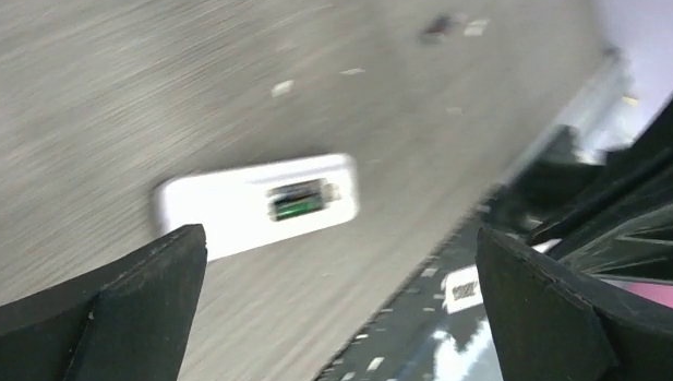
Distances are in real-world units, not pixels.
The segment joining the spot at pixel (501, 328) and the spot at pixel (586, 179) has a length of 396 mm.
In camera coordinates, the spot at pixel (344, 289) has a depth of 358 mm.
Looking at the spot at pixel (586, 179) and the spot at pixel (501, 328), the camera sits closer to the spot at pixel (501, 328).
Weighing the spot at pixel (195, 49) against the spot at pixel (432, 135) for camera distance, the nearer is the spot at pixel (195, 49).
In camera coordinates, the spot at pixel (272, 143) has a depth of 312 mm.
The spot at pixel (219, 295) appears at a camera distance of 295 mm.
